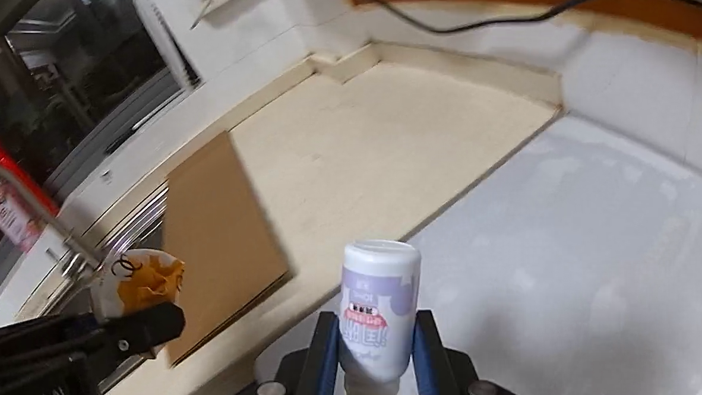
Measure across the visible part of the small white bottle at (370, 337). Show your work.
Physical size ~ 2.2 cm
Edge pixels: (340, 335), (411, 341)
Apparent size = sqrt((411 - 340)**2 + (341 - 335)**2) = 71 px
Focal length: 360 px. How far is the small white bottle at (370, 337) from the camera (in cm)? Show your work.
Depth = focal length * physical size / apparent size = 360 * 2.2 / 71 = 11.2 cm
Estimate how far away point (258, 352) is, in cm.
29.1
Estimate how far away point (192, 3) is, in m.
0.53
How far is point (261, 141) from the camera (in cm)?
58.4
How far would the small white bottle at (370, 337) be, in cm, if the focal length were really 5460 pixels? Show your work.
Depth = focal length * physical size / apparent size = 5460 * 2.2 / 71 = 169.2 cm
